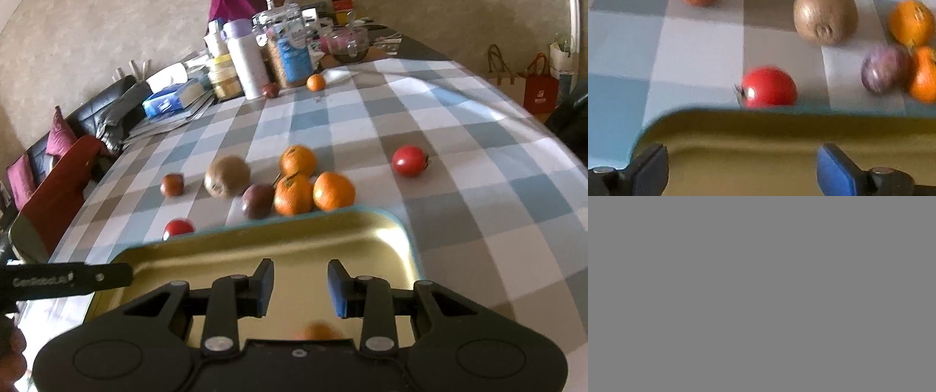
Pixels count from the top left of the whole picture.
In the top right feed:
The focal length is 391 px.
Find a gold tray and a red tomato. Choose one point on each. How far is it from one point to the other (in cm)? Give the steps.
Gold tray: at (847, 123), depth ≈ 23.5 cm
Red tomato: at (768, 87), depth ≈ 23.9 cm
Gap in the image plane ≈ 5.4 cm
Depth gap = 23.9 - 23.5 = 0.4 cm
Straight-line distance = √(gap in the image plane² + depth gap²) = √(5.4² + 0.4²) = 5.4 cm
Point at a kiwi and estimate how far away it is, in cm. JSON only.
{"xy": [824, 11], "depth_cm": 27.8}
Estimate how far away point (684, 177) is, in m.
0.217
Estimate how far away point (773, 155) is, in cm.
23.4
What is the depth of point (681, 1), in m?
0.317
